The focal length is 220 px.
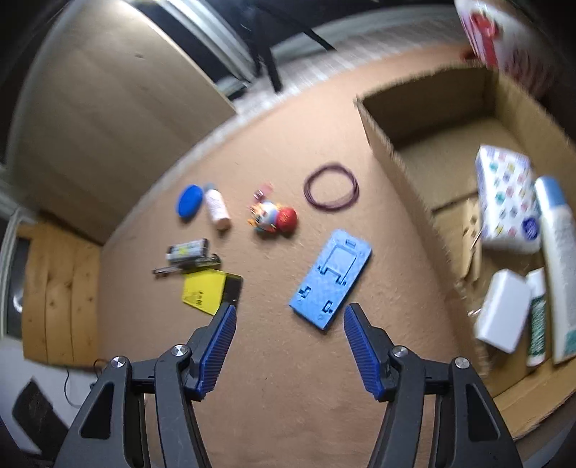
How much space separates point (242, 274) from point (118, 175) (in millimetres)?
387

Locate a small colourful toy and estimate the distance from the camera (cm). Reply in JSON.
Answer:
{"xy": [275, 217], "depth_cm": 20.3}

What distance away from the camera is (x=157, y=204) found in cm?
35.9

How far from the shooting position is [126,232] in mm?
413

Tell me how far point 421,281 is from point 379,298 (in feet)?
0.115

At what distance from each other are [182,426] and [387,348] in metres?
0.077

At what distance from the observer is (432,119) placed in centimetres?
15.2

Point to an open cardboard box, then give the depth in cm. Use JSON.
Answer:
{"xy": [395, 157], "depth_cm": 11.3}

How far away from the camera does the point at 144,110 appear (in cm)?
26.4

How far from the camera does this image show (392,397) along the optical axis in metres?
0.055

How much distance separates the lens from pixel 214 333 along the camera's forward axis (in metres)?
0.088

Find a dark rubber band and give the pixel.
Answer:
[331,192]

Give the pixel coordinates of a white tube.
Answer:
(559, 266)

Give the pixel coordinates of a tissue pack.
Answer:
(508, 197)

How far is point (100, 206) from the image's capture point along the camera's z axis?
1.301 feet

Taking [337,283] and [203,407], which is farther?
[203,407]

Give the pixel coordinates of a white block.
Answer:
(502, 311)

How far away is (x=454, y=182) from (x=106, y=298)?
2.240 ft

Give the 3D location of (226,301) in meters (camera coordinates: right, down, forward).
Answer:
(-0.065, 0.053, 0.221)

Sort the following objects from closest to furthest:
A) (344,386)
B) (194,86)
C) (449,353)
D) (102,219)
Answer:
(449,353), (344,386), (194,86), (102,219)

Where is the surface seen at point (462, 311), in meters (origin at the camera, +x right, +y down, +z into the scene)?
(0.095, 0.033, 0.091)

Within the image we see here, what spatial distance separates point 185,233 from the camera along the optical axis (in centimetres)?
28.6

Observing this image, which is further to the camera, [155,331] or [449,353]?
[155,331]
